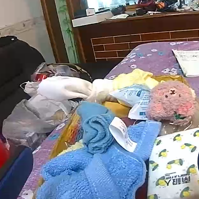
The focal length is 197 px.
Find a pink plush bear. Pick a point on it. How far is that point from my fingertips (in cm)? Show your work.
Where the fingertips would meet: at (115, 140), depth ~ 13.1 cm
Pink plush bear: at (172, 99), depth ~ 20.6 cm
Forward = object depth - fingertip depth = 20.6 - 13.1 = 7.5 cm
Right of the fingertips ~ 6.2 cm
Down from the fingertips ~ -2.4 cm
Total distance = sqrt(forward**2 + right**2 + down**2) = sqrt(7.5**2 + 6.2**2 + (-2.4)**2) = 10.0 cm
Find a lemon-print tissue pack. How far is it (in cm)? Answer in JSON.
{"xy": [175, 167], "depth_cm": 14.8}
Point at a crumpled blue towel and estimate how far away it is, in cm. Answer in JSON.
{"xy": [91, 180], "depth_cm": 12.9}
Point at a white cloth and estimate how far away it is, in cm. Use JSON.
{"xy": [65, 88], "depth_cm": 31.3}
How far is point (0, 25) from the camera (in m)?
1.274
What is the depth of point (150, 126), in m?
0.202
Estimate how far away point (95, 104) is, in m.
0.228
